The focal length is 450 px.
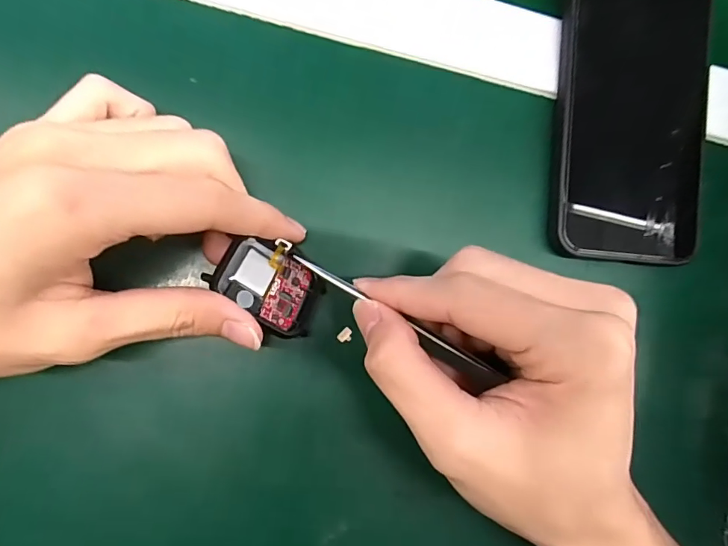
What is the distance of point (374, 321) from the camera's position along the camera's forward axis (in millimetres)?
178

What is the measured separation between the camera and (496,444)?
153mm

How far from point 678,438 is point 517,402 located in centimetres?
17.6

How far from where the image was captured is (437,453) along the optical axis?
0.157 metres

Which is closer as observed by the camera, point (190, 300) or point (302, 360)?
point (190, 300)

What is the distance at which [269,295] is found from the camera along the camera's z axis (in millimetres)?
192

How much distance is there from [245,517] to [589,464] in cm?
15.7

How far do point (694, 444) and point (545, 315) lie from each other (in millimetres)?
186

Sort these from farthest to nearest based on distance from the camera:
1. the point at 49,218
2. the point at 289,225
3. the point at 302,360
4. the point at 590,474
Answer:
the point at 302,360 → the point at 289,225 → the point at 590,474 → the point at 49,218

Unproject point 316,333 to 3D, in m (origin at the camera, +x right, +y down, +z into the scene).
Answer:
(-0.023, 0.029, 0.216)

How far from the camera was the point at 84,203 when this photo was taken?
133 mm

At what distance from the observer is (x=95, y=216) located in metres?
0.135

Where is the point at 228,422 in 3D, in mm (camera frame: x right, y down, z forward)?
(-63, 69, 207)

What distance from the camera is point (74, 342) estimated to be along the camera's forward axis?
0.152 metres

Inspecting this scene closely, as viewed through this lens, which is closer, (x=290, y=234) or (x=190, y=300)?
(x=190, y=300)

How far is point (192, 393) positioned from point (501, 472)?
133 millimetres

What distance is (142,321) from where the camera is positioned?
0.162m

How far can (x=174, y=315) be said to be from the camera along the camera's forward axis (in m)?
0.165

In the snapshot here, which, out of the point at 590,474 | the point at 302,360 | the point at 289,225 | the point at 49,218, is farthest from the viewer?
the point at 302,360

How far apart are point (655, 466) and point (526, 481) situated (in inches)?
7.03

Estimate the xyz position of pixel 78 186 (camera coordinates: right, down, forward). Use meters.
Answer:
(-0.084, -0.025, 0.132)

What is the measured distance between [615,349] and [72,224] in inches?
6.58
